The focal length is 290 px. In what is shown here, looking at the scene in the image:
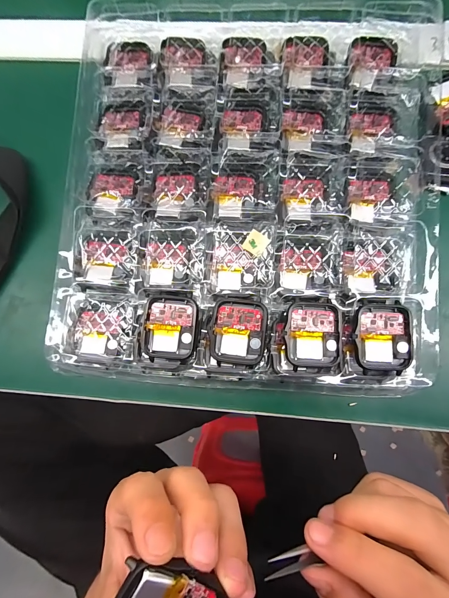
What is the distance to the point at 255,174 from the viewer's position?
0.228 meters

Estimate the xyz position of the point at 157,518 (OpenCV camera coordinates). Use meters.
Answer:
(-0.028, 0.095, 0.116)

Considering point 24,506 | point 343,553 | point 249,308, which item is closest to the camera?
point 343,553

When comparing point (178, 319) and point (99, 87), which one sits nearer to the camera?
point (178, 319)

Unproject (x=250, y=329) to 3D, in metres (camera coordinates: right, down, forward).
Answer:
(0.019, 0.022, 0.196)

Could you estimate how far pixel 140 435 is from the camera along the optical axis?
34.4cm

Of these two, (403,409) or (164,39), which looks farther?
(164,39)

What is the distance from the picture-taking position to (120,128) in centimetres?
25.5

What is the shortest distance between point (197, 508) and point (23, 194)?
0.274 meters

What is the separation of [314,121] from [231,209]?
0.315 ft

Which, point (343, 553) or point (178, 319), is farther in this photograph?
point (178, 319)

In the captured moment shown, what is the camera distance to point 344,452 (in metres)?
0.359

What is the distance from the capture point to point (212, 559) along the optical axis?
0.364ft

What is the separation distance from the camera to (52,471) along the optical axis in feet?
1.023

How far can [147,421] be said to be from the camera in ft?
1.153

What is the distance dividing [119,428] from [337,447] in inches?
11.00

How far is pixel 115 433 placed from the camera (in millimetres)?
339

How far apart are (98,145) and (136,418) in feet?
0.938

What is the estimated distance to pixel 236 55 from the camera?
249mm

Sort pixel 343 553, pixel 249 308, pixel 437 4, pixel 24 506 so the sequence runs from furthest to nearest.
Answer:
pixel 24 506 → pixel 437 4 → pixel 249 308 → pixel 343 553

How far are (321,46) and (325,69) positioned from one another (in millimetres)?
17

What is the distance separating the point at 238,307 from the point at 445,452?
1.077 meters

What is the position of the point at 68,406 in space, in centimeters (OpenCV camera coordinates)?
(-17.2, 12.3, 32.3)
